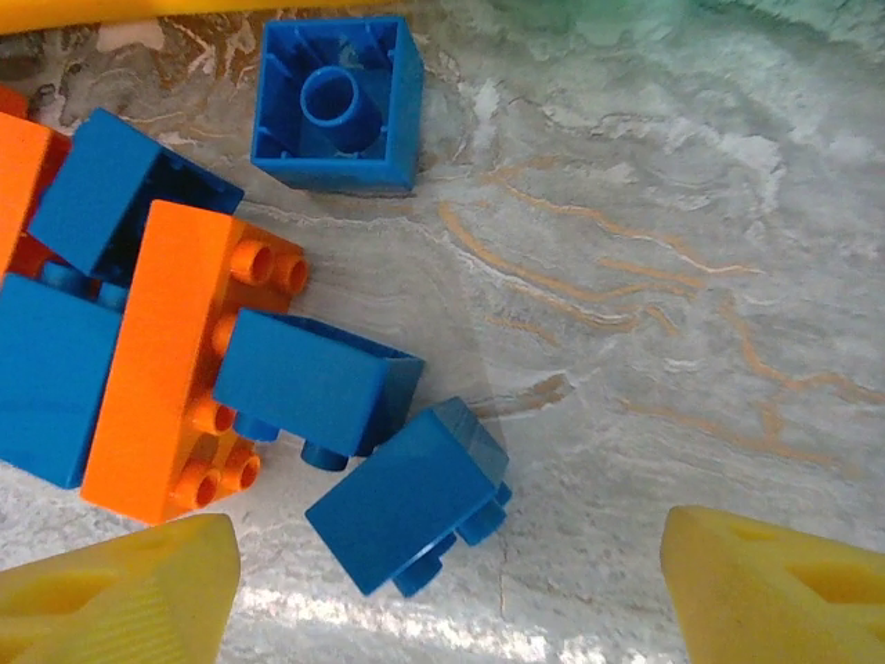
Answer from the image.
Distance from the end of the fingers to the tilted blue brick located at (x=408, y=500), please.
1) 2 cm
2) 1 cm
2
